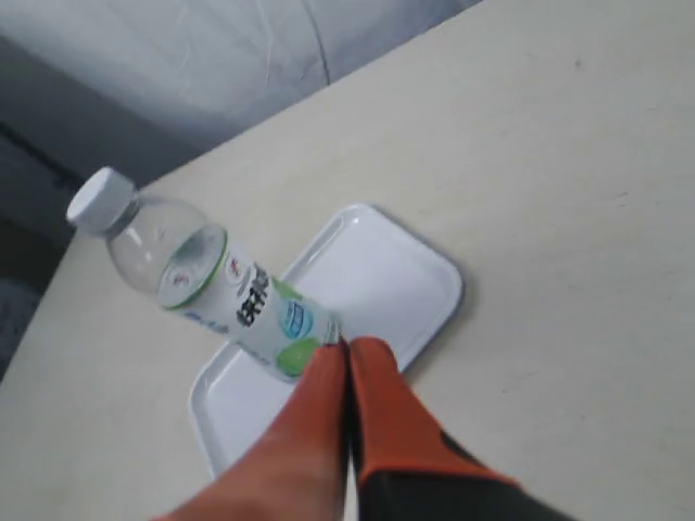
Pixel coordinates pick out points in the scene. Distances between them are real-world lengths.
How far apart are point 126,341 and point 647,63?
0.654 meters

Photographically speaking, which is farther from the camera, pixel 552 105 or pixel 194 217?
pixel 552 105

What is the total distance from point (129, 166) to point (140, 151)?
62mm

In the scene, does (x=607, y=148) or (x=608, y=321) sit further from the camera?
(x=607, y=148)

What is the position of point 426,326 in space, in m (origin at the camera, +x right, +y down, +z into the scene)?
(0.061, 0.067, 0.410)

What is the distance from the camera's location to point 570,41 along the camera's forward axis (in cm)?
49.4

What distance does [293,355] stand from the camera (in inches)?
16.59

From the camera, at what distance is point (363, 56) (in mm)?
774

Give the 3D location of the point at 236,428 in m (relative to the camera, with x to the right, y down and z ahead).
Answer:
(-0.098, 0.170, 0.481)

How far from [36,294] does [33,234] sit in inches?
5.70

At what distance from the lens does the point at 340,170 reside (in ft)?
2.003

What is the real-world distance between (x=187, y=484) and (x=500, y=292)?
326 millimetres

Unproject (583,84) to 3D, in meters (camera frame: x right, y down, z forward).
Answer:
(0.200, -0.130, 0.455)

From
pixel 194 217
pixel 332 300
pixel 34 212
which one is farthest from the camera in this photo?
pixel 34 212

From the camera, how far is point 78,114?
925mm

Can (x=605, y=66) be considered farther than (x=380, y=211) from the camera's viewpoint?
No

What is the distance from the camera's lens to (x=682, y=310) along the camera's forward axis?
307 millimetres

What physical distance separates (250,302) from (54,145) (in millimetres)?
804

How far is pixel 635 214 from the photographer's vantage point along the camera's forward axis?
0.359m

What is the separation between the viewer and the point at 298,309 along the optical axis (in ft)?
1.386

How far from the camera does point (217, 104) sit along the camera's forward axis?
2.868ft

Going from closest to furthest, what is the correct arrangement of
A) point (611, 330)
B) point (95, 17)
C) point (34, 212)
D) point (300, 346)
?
point (611, 330) → point (300, 346) → point (95, 17) → point (34, 212)

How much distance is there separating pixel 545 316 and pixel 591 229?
0.071m
